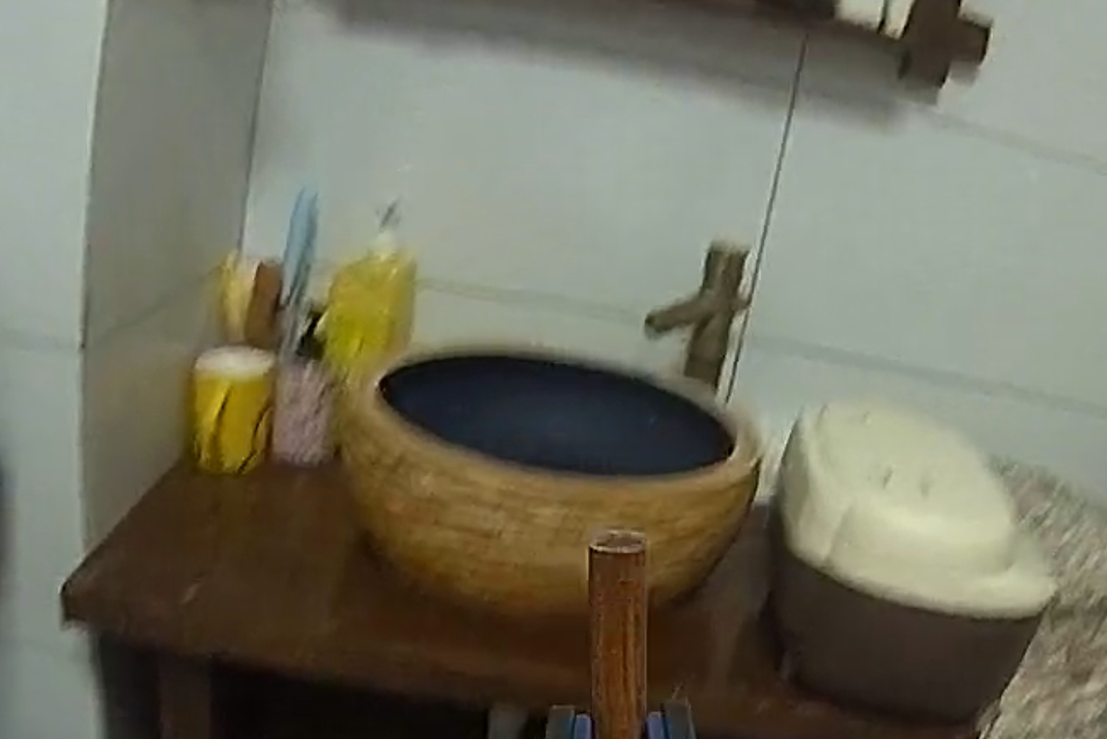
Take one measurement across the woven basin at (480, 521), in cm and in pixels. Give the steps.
Real size ≈ 34.2 cm
Opposite edges: (342, 448), (740, 521)
Size in the image = √((740 - 342)² + (521 - 448)²) = 405 px
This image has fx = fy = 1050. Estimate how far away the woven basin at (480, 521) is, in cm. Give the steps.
Depth = focal length · real size / size in the image = 1050 · 34.2 / 405 = 88.7 cm
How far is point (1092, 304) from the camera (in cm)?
119.4
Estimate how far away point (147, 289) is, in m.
0.890
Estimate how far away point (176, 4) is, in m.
0.802
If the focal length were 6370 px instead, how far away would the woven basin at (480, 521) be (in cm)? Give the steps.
Depth = focal length · real size / size in the image = 6370 · 34.2 / 405 = 537.9 cm
